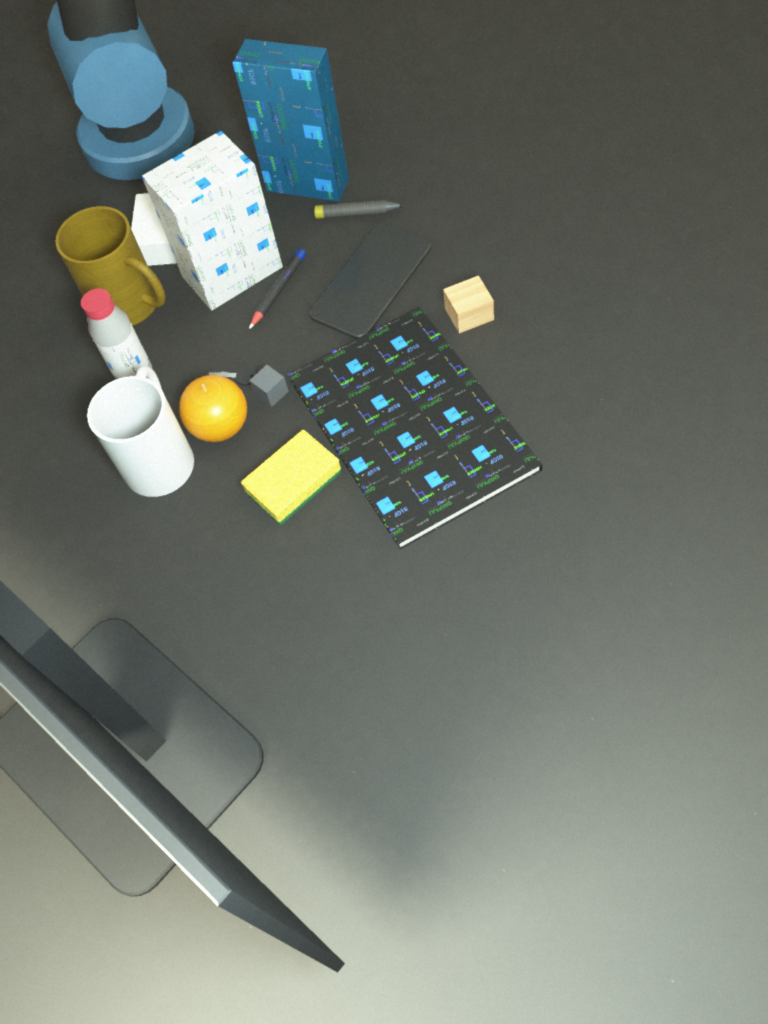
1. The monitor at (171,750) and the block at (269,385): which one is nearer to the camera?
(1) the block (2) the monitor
(2)
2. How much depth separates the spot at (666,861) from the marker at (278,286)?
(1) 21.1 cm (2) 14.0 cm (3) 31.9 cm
(3)
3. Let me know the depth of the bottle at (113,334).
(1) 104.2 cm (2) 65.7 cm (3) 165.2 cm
(1)
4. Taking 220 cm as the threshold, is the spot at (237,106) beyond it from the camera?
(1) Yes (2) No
(2)
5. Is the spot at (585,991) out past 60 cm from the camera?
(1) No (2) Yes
(2)
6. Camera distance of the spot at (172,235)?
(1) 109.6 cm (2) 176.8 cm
(1)
